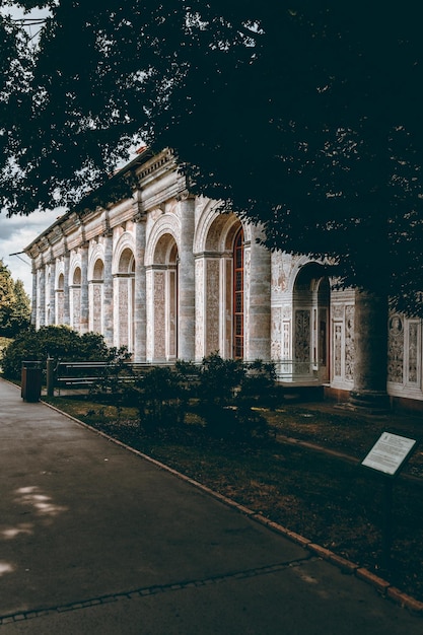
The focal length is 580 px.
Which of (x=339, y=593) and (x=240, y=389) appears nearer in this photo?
(x=339, y=593)

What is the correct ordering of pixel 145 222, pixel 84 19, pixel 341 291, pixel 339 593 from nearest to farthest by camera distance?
pixel 339 593
pixel 84 19
pixel 341 291
pixel 145 222

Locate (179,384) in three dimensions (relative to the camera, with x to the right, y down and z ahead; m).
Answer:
(-0.58, 1.21, 10.47)

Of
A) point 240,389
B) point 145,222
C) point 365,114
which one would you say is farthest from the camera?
point 145,222

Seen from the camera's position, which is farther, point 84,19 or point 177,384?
point 177,384

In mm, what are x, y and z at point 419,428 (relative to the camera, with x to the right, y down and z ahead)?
(3895, 2081, 10953)

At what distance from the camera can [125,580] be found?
436cm

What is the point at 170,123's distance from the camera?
682cm

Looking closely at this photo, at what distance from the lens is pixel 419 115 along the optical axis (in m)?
5.76

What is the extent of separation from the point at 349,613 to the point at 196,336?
16.7 m

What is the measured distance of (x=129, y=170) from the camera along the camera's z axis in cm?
2320

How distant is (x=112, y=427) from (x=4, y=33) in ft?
22.4

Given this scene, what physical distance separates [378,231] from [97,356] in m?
14.5

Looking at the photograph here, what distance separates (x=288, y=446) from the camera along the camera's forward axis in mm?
9516

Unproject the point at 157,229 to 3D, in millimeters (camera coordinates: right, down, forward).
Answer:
(-2117, -3456, 23031)

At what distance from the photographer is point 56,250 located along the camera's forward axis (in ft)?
131

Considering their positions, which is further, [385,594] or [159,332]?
[159,332]

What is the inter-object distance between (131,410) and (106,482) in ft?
22.3

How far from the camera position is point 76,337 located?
23062mm

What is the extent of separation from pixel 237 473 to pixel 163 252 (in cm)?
1703

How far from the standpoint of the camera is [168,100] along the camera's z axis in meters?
7.08

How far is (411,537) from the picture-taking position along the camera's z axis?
539 cm

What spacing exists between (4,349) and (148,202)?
32.9 ft
